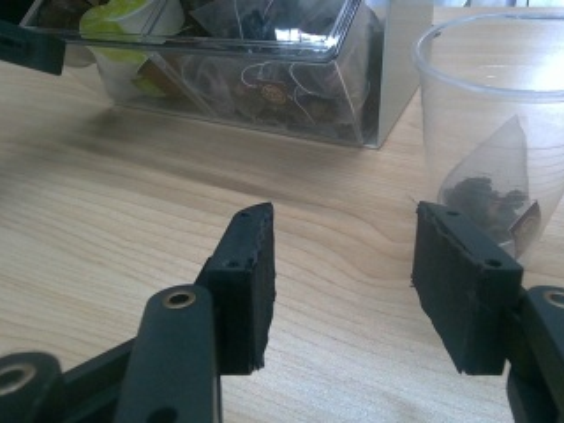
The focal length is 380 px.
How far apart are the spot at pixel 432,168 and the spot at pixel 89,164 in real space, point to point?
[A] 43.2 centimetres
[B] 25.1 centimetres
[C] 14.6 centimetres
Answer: B
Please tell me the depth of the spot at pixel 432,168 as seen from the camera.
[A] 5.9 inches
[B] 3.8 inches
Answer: A
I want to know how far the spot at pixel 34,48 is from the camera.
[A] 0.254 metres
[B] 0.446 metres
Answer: A
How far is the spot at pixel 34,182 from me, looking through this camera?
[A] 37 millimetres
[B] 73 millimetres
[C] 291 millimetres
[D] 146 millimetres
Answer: C
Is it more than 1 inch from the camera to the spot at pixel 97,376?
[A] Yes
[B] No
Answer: A
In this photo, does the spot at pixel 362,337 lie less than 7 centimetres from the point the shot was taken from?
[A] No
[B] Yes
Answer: A
